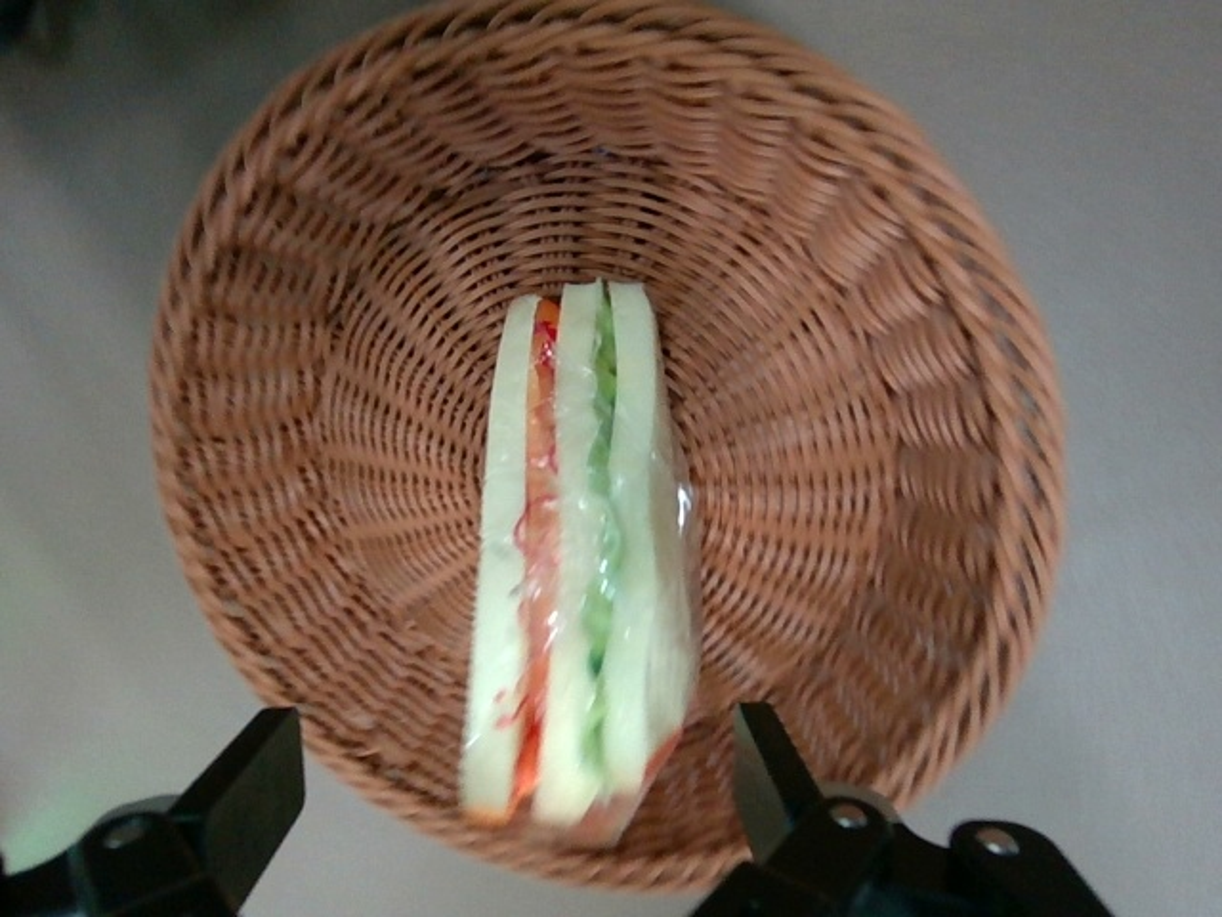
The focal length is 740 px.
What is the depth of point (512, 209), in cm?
24.7
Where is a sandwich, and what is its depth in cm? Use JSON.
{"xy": [575, 575], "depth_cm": 18.6}
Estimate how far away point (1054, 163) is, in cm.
21.7
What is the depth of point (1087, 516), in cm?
24.6
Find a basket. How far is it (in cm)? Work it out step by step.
Position in the image: (860, 383)
Edge pixels: (153, 445), (1062, 445)
Span in the image = 1062 − 153 = 909 px
Actual span ≈ 28.6 cm
Distance = focal length × actual span ÷ span in the image = 740 × 28.6 ÷ 909 = 23.3 cm
